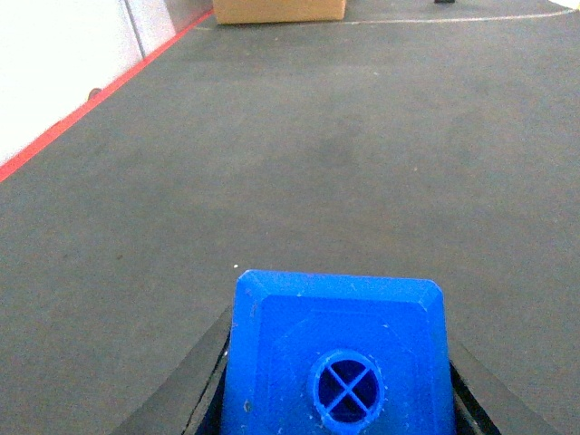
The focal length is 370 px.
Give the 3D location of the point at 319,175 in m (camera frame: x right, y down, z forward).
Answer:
(0.031, -0.077, 0.544)

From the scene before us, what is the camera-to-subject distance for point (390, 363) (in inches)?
2.77

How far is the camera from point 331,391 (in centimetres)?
6.9

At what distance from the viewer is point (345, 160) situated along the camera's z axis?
56.9 cm

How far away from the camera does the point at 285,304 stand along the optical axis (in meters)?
0.073

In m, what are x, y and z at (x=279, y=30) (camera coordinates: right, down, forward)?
(-0.064, -0.662, 1.222)

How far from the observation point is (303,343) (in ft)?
0.233

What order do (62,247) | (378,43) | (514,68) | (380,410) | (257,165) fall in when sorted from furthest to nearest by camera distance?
1. (378,43)
2. (514,68)
3. (257,165)
4. (62,247)
5. (380,410)

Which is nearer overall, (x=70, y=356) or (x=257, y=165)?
(x=70, y=356)

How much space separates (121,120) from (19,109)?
0.180 meters

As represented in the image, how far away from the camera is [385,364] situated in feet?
0.230

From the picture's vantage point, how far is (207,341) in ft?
0.248

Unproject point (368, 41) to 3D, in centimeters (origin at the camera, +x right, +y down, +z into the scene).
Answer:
(20.5, -54.7, 106.9)

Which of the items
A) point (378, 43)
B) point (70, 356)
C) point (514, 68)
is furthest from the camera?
point (378, 43)

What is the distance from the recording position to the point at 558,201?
18.20 inches

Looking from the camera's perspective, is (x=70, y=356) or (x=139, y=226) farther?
(x=139, y=226)

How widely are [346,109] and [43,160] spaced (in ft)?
1.851

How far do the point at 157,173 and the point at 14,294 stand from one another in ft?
0.831

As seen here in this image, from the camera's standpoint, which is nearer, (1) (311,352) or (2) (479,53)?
(1) (311,352)

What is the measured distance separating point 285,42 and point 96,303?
3.239ft

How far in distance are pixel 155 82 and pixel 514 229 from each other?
85.4 centimetres

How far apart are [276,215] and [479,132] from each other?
0.389m

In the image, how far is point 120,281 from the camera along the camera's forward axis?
0.409 meters
